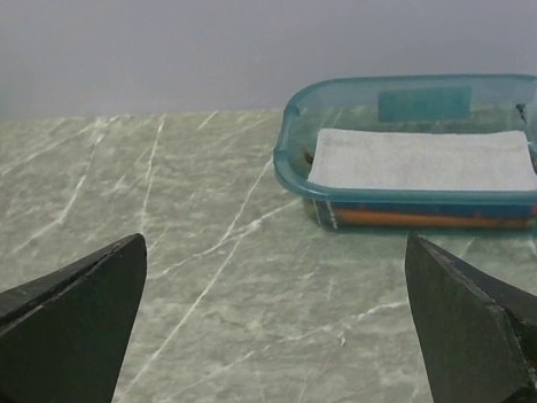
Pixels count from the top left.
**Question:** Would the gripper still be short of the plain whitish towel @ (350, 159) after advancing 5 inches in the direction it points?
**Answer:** Yes

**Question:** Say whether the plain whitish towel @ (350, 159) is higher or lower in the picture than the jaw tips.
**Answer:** Higher

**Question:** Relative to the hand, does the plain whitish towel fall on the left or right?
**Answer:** Right

